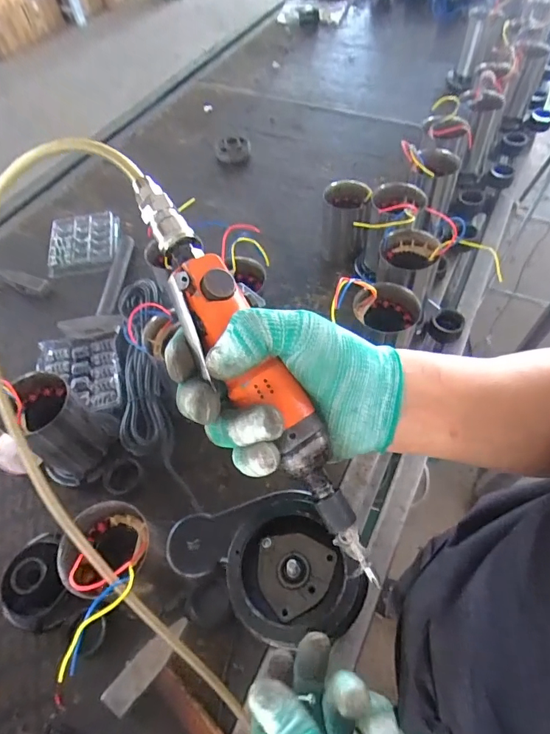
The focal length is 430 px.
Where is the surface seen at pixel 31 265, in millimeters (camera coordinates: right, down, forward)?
(-505, -211, 907)

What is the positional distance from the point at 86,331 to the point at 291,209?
1.702 feet

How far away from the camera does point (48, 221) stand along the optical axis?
99.7 centimetres

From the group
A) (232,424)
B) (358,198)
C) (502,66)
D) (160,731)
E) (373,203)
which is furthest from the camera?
(502,66)

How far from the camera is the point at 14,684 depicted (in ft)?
1.687

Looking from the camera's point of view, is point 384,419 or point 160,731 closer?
point 384,419

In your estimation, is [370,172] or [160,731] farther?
[370,172]

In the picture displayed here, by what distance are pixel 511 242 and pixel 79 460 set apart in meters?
1.712

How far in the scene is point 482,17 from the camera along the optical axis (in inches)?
43.49

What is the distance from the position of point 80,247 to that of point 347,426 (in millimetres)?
856

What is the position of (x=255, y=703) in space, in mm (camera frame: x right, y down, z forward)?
(-12, 200, 254)

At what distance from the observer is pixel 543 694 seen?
220mm

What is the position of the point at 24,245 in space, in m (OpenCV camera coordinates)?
(-0.541, -0.263, 0.945)

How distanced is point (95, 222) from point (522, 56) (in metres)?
1.011

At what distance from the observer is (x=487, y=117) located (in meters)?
0.838

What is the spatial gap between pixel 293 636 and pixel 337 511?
143 millimetres

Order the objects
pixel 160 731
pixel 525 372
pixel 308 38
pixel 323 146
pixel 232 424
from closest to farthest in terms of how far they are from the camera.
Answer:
1. pixel 232 424
2. pixel 525 372
3. pixel 160 731
4. pixel 323 146
5. pixel 308 38

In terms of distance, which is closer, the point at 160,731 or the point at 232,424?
the point at 232,424

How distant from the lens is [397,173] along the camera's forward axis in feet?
3.573

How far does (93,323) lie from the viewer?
0.794 meters

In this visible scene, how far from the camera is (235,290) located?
256 millimetres

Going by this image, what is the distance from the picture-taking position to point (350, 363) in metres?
0.245

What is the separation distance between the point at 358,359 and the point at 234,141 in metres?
1.016
